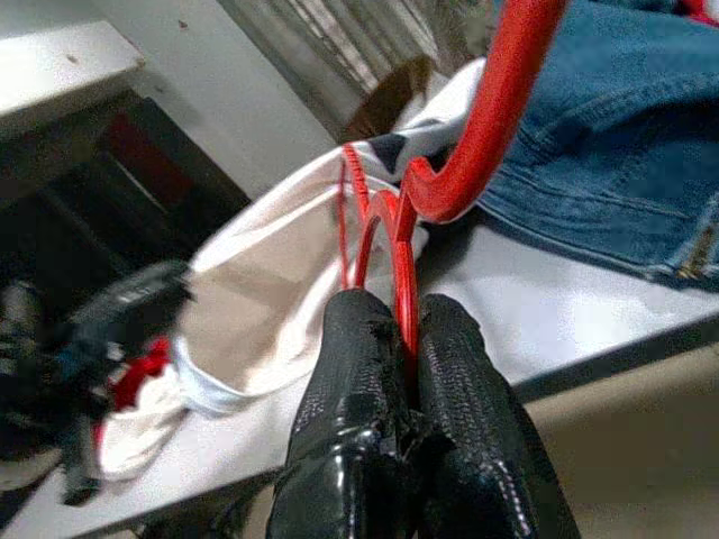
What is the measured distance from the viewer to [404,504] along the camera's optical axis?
0.185 feet

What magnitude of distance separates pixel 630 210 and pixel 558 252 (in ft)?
0.145

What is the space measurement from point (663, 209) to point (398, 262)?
0.568 ft

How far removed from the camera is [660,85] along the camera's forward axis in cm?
18.9

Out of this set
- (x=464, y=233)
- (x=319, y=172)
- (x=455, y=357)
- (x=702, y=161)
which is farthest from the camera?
(x=464, y=233)

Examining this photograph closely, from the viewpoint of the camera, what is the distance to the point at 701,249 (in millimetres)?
175

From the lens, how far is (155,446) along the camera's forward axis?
18.51 inches

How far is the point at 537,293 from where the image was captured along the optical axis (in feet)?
0.789

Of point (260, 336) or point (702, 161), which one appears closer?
point (702, 161)

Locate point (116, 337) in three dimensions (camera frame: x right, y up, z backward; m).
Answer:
(-0.109, -0.031, -0.203)

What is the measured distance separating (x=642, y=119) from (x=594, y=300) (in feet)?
0.283

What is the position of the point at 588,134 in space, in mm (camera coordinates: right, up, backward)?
(121, 70, -234)

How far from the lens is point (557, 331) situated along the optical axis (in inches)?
8.38

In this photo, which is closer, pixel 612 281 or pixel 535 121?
pixel 612 281

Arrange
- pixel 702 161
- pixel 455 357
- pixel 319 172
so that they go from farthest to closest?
pixel 319 172 > pixel 702 161 > pixel 455 357

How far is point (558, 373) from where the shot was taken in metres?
0.200

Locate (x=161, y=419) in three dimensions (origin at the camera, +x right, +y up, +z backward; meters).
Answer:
(-0.214, -0.166, -0.493)

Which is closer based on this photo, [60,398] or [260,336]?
[60,398]

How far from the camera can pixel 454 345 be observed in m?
0.072

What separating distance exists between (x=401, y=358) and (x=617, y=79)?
20.3 cm

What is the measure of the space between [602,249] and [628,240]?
0.012 m

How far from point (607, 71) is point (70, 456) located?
30.3cm

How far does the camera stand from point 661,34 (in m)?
0.211
